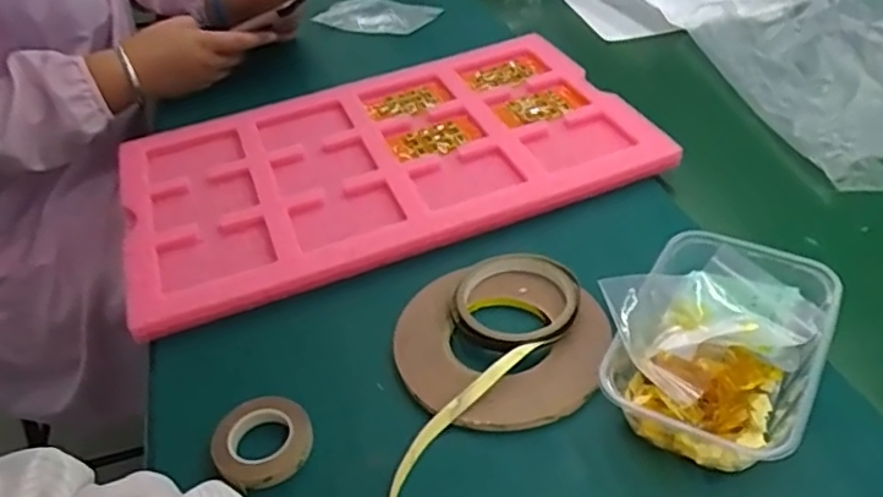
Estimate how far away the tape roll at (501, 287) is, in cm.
53.3
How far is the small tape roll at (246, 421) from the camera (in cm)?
46.5
